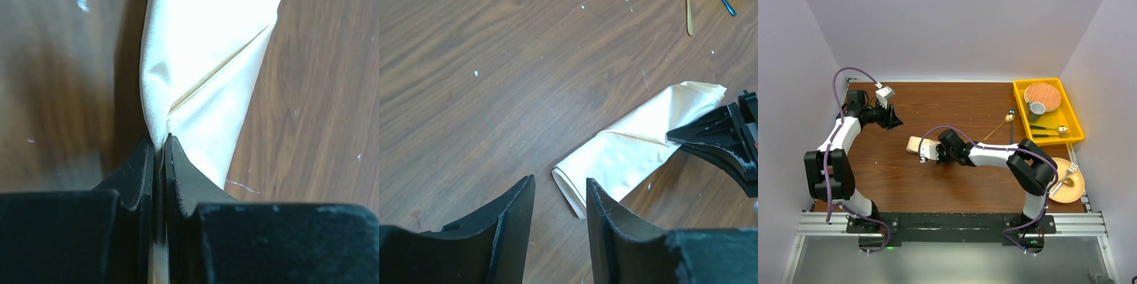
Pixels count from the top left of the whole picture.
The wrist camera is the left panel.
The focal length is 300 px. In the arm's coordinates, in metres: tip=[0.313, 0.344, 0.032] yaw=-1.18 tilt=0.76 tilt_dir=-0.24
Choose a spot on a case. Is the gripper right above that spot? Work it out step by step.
Case: at (217, 8)
Going straight down, the gripper lands at: (143, 129)
Offset right in the picture ≈ 0.042 m
Offset up in the picture ≈ 0.064 m
Picture right, in the arm's axes = (cos(yaw), sin(yaw)) = (cos(-1.18), sin(-1.18)) = (0.381, -0.925)
Picture up, in the arm's axes = (-sin(yaw), cos(yaw)) = (0.925, 0.381)
Move = offset right × picture right + offset up × picture up = 0.042 × (0.381, -0.925) + 0.064 × (0.925, 0.381) = (0.075, -0.014) m
Goal = tip + move = (0.313, 0.344) + (0.075, -0.014) = (0.388, 0.330) m
Length of the move = √(0.075² + (-0.014)²) = 0.076 m
Lined up (within 0.02 m)? 0.076 ≥ 0.02, so no
